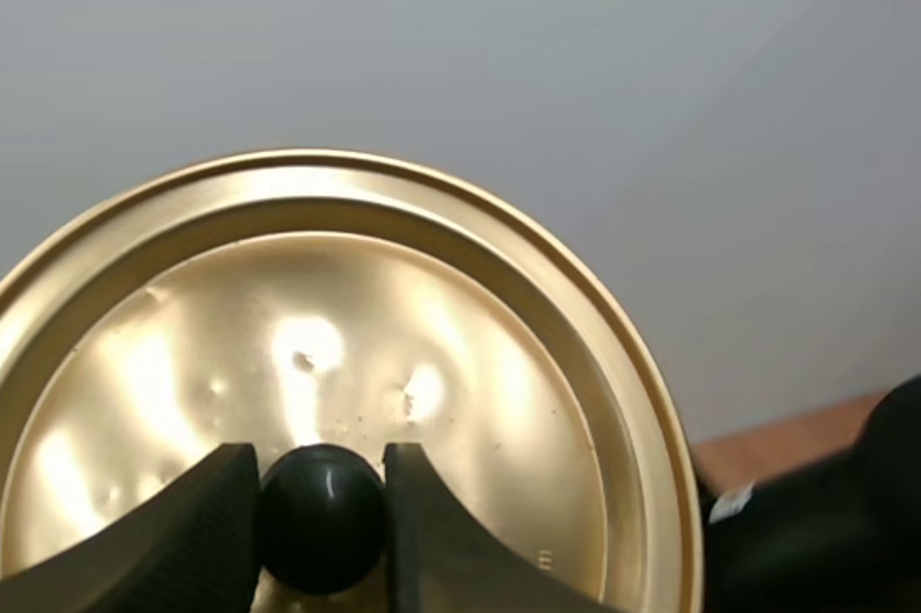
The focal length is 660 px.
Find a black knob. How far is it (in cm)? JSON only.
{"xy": [321, 493], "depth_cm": 12.2}
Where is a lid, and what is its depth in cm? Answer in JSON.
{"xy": [281, 299], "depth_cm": 15.6}
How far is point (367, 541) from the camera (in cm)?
12.3
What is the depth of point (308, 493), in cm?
12.3
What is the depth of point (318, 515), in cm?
12.1
